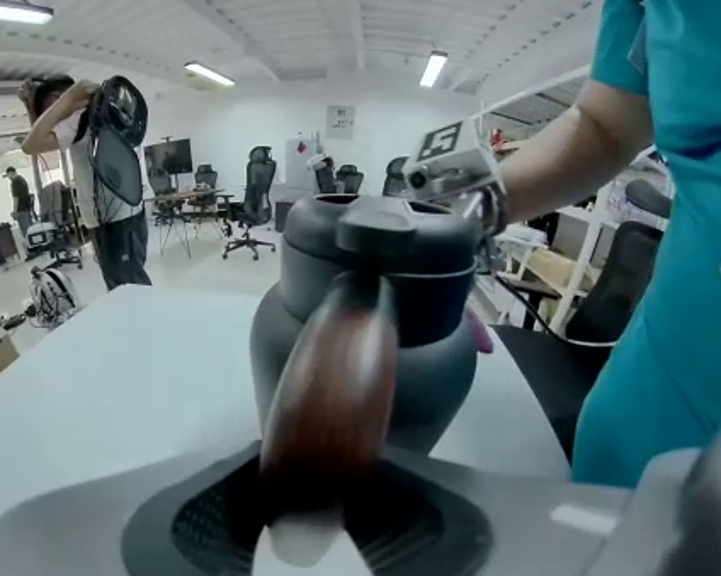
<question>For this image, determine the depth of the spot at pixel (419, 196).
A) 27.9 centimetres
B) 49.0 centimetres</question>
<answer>A)</answer>
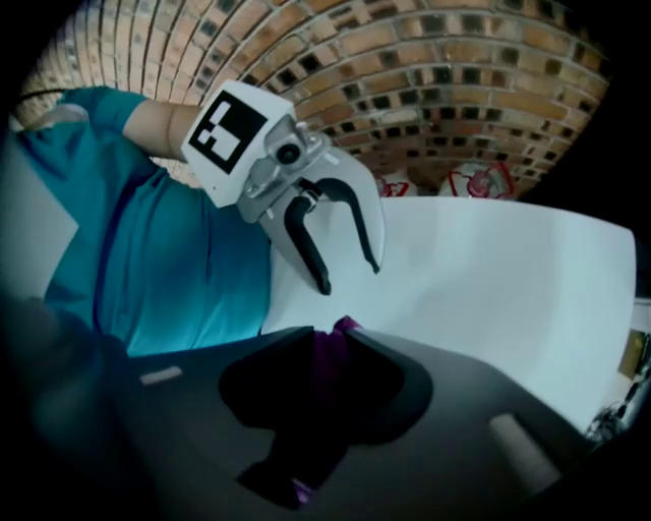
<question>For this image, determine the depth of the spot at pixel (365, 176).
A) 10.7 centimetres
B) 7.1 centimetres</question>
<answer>A)</answer>
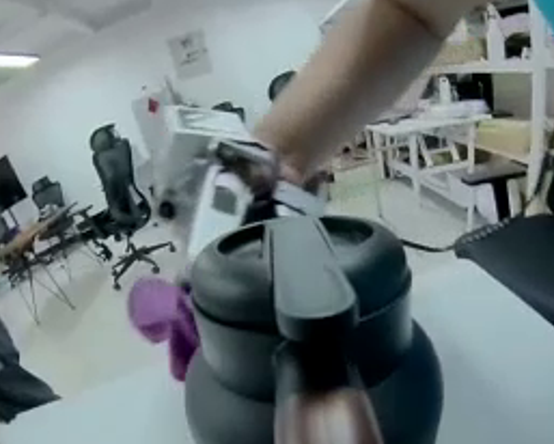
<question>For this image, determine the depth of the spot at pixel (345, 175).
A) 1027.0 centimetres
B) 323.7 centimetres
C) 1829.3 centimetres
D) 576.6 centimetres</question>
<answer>B)</answer>
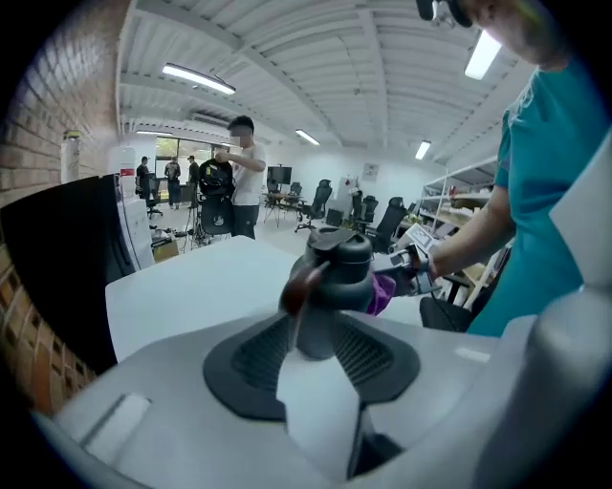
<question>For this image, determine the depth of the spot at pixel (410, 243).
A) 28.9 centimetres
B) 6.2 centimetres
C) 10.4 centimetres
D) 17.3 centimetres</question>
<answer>A)</answer>
